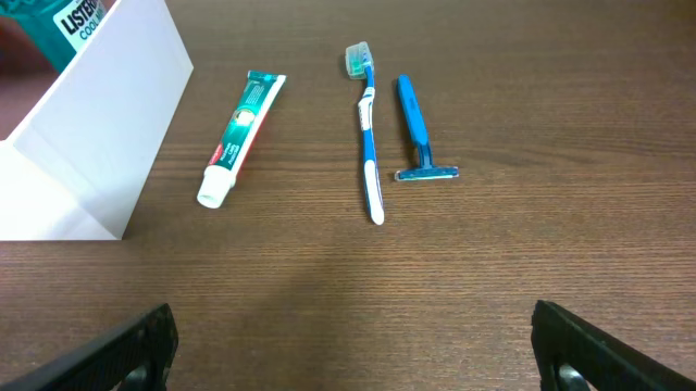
Along the camera's depth axis, the toothpaste relative to the teal mouthwash bottle is farther.
From the toothpaste, the jaws are off to the right as seen in the photo.
The gripper backs away from the teal mouthwash bottle by moving to the right.
